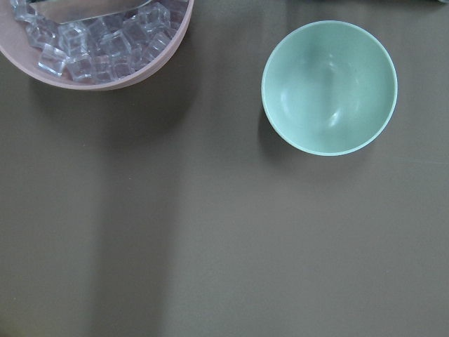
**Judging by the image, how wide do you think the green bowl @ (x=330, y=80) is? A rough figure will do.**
about 5in

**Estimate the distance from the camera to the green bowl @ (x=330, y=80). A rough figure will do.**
about 15in

